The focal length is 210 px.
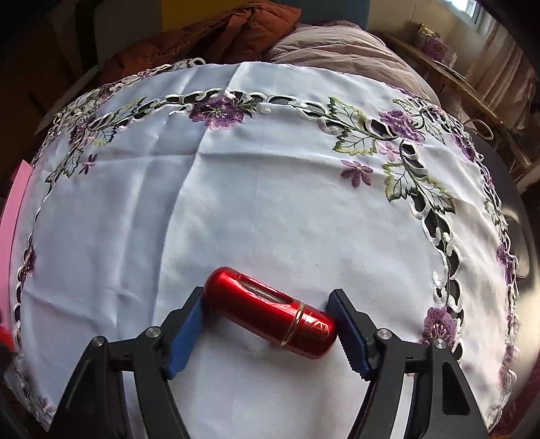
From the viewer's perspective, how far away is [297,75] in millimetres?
209

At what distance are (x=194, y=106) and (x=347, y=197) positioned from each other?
177 mm

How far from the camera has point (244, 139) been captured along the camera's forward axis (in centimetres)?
16.0

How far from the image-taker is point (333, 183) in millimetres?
147

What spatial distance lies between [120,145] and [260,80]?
175 mm

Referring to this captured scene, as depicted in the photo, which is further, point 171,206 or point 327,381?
point 171,206

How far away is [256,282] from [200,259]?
42mm

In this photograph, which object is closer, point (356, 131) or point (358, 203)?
point (358, 203)

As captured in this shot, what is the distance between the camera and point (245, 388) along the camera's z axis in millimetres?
94

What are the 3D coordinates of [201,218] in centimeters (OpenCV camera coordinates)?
(-4.5, -1.2, 13.2)

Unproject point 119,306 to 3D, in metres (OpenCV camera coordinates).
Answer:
(-0.100, 0.047, 0.106)

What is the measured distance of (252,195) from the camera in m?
0.14

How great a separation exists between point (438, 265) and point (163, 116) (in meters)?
0.29

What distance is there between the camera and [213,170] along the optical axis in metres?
0.15

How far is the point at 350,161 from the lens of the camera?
0.16 metres

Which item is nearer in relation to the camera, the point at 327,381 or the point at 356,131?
the point at 327,381

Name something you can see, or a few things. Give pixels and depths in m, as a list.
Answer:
- red cylinder [270,312]: 0.093 m
- tablecloth [270,210]: 0.137 m

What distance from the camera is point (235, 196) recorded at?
0.14m
